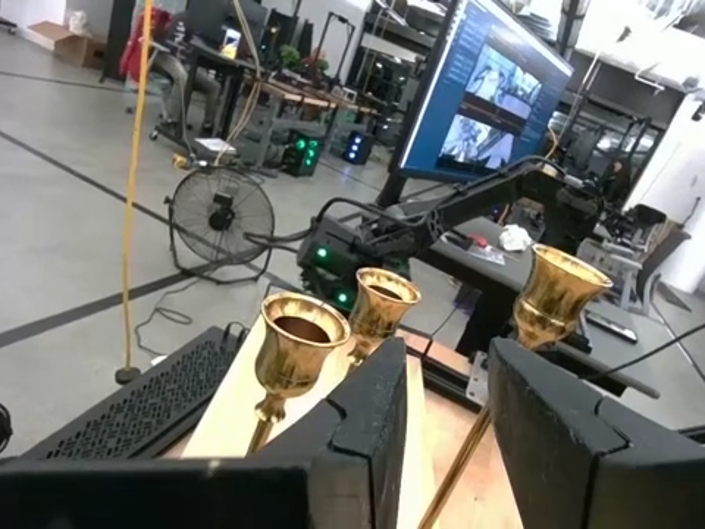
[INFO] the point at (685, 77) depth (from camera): 4511mm
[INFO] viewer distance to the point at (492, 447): 703mm
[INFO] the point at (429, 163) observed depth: 1105mm
